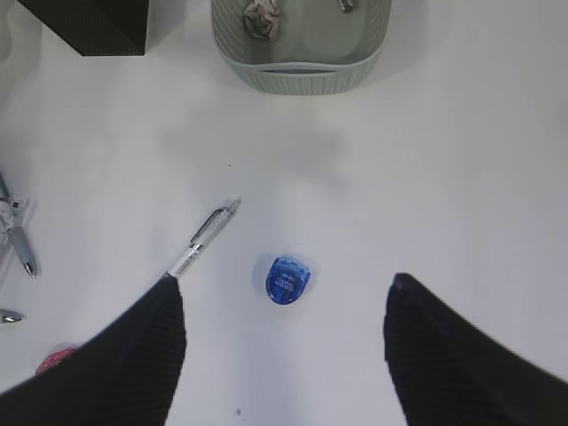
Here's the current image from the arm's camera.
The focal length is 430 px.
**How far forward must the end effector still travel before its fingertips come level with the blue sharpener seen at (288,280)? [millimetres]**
The fingertips would come level with the blue sharpener seen at (288,280) after a forward move of 232 millimetres.

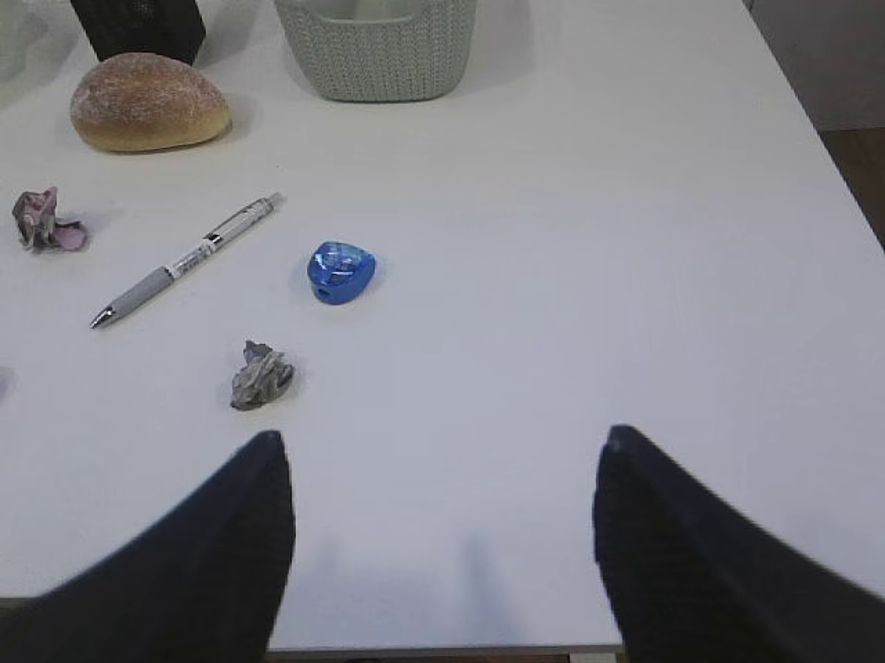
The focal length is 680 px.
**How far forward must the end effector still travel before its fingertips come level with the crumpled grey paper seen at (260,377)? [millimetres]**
The fingertips would come level with the crumpled grey paper seen at (260,377) after a forward move of 224 millimetres.

